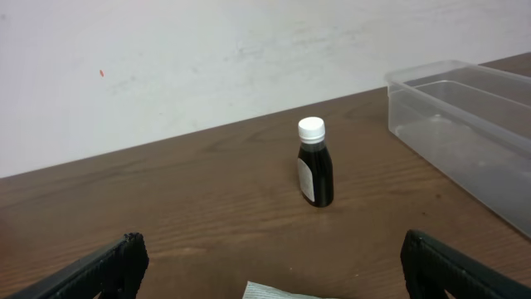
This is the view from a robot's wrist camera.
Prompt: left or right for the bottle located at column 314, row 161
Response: right

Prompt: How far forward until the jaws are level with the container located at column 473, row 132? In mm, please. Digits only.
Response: 197

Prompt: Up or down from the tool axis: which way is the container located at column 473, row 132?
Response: down

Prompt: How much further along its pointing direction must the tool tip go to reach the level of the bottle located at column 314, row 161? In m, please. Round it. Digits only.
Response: 0.20

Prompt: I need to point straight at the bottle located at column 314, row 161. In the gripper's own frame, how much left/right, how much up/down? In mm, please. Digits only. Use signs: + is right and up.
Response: (+54, -78)

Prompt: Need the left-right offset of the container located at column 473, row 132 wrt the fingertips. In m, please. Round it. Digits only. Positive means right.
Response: +0.22

